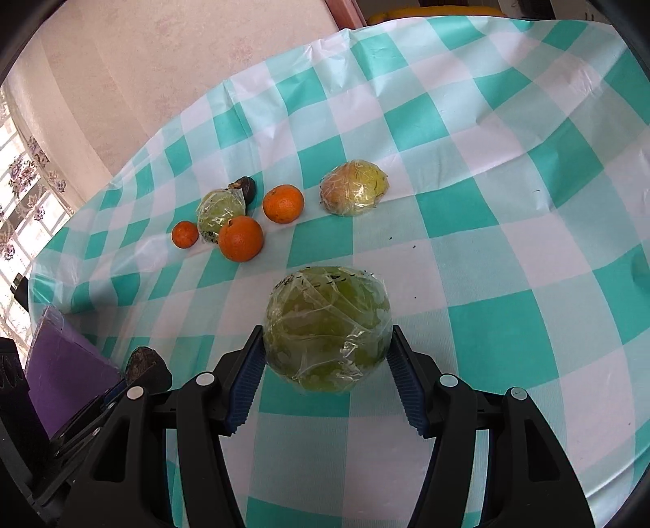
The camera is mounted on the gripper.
### Down or up in the picture: which way must the green fruit at <328, 329> go to end up at the teal-and-white checked cloth at <508, 134>?
up

### Which side is the green fruit at <328, 329> on compared to the teal-and-white checked cloth at <508, 134> in the image, right or left?
left

### The teal-and-white checked cloth at <508, 134> stays put; to reach it, must the green fruit at <328, 329> move farther from the camera or closer to it?
farther

### So in this shot, is the big orange at <240, 237> right or left of the teal-and-white checked cloth at <508, 134>?
left

### In terms of width, is the green fruit at <328, 329> larger than 100 millimeters? True or false?
false

### Toward the green fruit at <328, 329> in the image: is the big orange at <240, 237> moved up or down?
down

